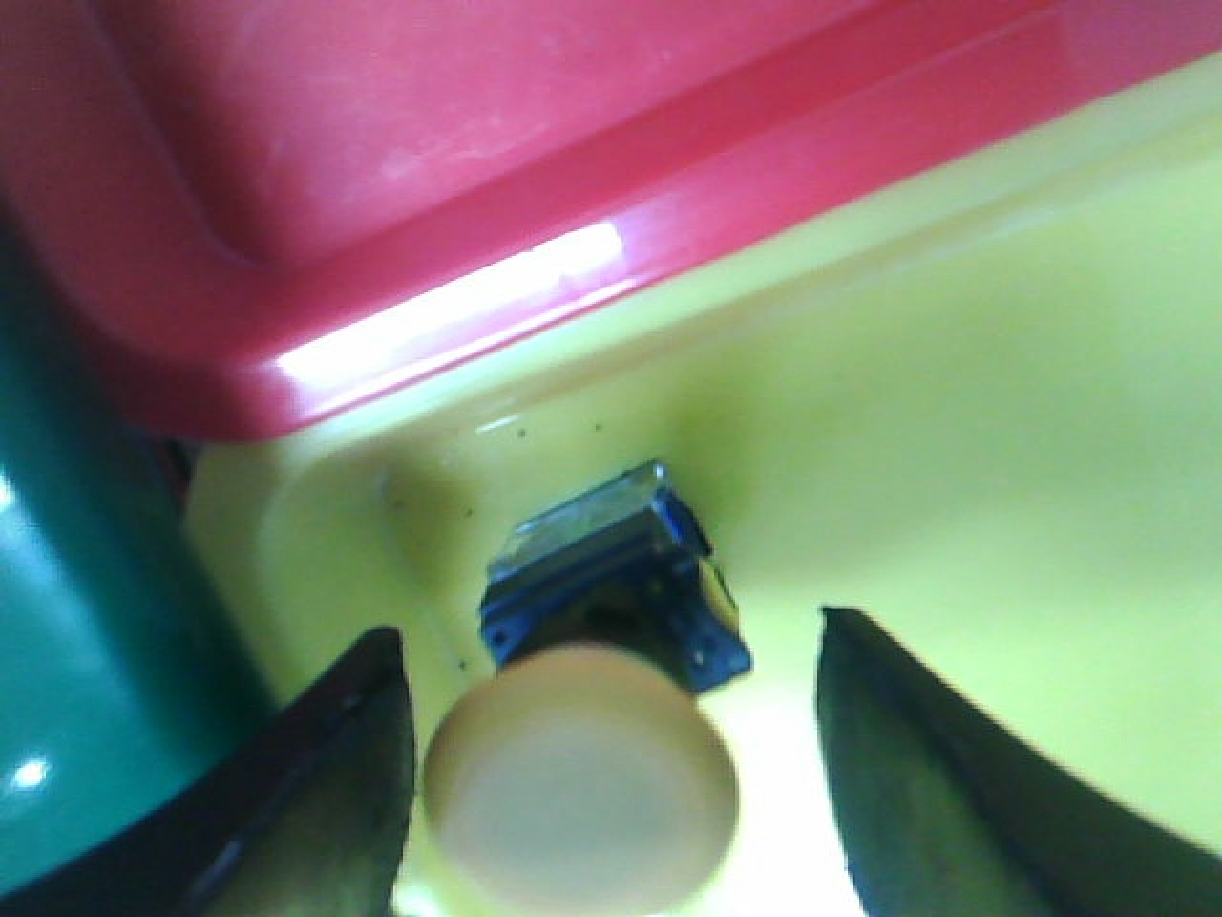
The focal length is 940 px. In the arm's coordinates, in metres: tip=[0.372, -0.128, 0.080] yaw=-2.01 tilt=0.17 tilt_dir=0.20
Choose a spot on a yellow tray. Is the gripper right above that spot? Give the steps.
Yellow tray: pixel (991, 363)
Spot straight below the gripper: (628, 694)
Error right in the image ≈ 0.060 m
Error up in the image ≈ 0.030 m
Image right, in the arm's axes = (cos(yaw), sin(yaw)) = (cos(-2.01), sin(-2.01)) = (-0.425, -0.905)
Image up, in the arm's axes = (-sin(yaw), cos(yaw)) = (0.905, -0.425)
Move = error right × image right + error up × image up = 0.060 × (-0.425, -0.905) + 0.030 × (0.905, -0.425) = (0.002, -0.067) m
New position = tip + move = (0.372, -0.128) + (0.002, -0.067) = (0.374, -0.195) m
Length of the move = √(0.002² + (-0.067)²) = 0.067 m
Lined up (within 0.02 m)? 0.067 ≥ 0.02, so no
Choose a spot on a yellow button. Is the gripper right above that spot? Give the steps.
Yellow button: pixel (585, 791)
Spot straight below the gripper: (628, 694)
Error right in the image ≈ -0.004 m
Error up in the image ≈ -0.008 m
Image right, in the arm's axes = (cos(yaw), sin(yaw)) = (cos(-2.01), sin(-2.01)) = (-0.425, -0.905)
Image up, in the arm's axes = (-sin(yaw), cos(yaw)) = (0.905, -0.425)
Move = error right × image right + error up × image up = -0.004 × (-0.425, -0.905) + (-0.008) × (0.905, -0.425) = (-0.006, 0.007) m
New position = tip + move = (0.372, -0.128) + (-0.006, 0.007) = (0.366, -0.121) m
Length of the move = √((-0.006)² + 0.007²) = 0.009 m
Lined up (within 0.02 m)? 0.009 < 0.02, so yes
